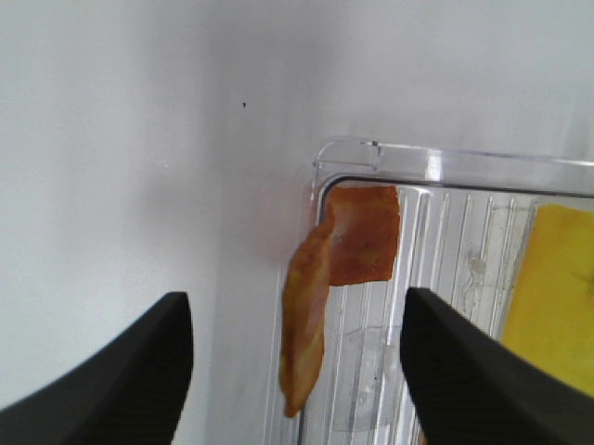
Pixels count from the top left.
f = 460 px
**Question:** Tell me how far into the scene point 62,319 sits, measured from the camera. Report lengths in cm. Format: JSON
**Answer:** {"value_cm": 18.3}

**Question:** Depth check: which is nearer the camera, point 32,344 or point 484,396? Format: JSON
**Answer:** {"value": "point 484,396"}

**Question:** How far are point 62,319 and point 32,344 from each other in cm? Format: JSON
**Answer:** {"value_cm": 1.5}

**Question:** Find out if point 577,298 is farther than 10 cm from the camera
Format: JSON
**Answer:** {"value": true}

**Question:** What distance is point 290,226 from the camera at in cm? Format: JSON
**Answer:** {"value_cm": 19.5}

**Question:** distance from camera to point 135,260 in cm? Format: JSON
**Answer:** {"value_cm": 18.5}

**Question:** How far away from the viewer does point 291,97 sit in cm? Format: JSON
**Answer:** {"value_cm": 18.6}

